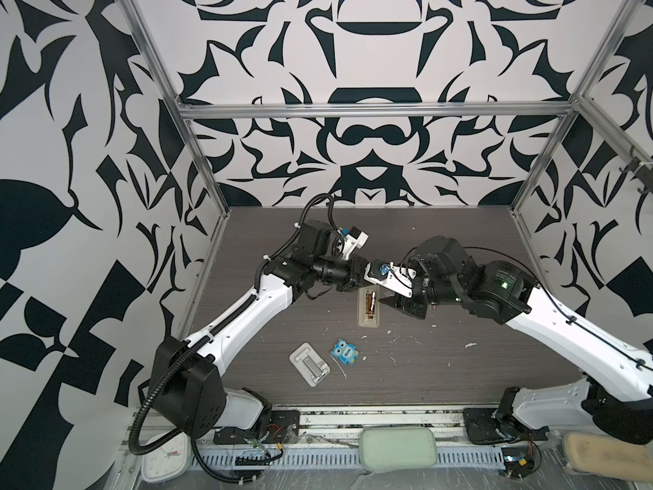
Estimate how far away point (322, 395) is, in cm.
80.8
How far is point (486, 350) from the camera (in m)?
0.87
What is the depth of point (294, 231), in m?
0.62
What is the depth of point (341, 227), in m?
0.73
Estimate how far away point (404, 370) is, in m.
0.84
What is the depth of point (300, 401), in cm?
80.5
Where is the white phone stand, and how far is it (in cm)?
(314, 369), 82.1 cm
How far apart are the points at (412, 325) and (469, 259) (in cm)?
49.3
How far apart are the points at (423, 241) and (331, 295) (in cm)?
26.1
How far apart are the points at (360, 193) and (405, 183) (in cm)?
17.8
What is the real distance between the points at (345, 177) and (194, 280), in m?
0.65
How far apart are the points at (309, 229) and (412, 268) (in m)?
0.21
